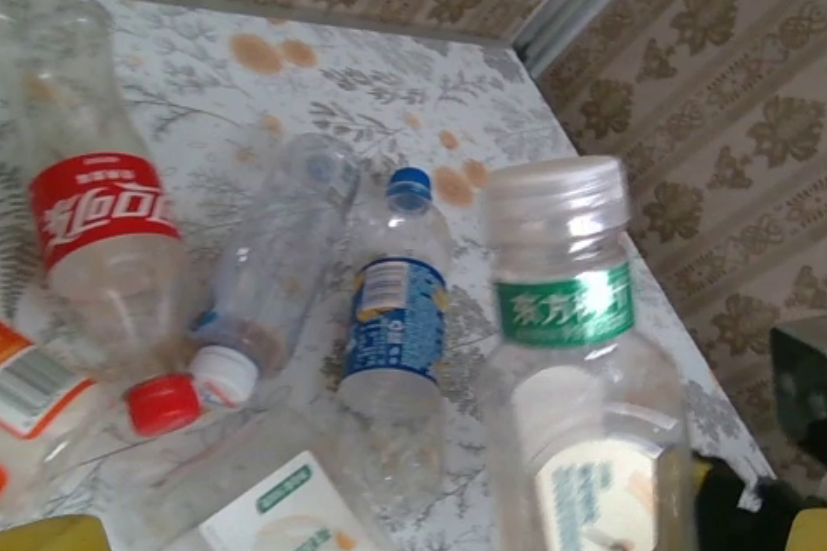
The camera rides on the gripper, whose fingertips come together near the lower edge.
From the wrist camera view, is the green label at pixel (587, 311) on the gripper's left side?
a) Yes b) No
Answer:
b) No
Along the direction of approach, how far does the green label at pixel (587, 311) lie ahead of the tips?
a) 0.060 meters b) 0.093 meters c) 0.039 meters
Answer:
b) 0.093 meters
